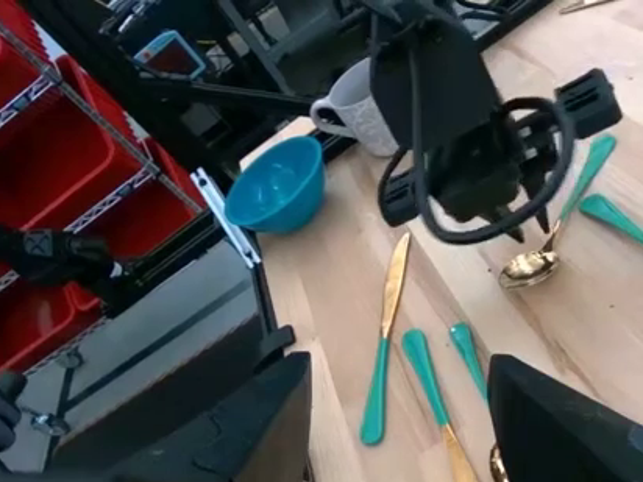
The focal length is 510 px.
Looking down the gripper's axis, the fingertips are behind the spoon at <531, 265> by 0.307 metres.
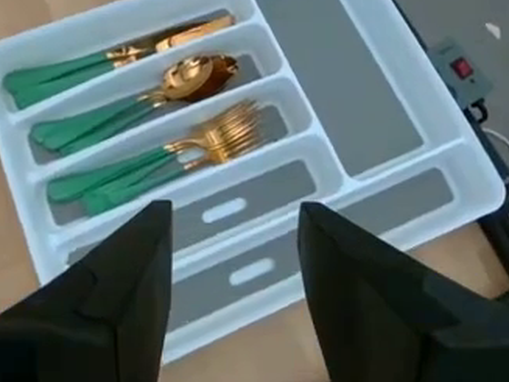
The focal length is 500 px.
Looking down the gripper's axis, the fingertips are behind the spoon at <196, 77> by 0.354 metres.
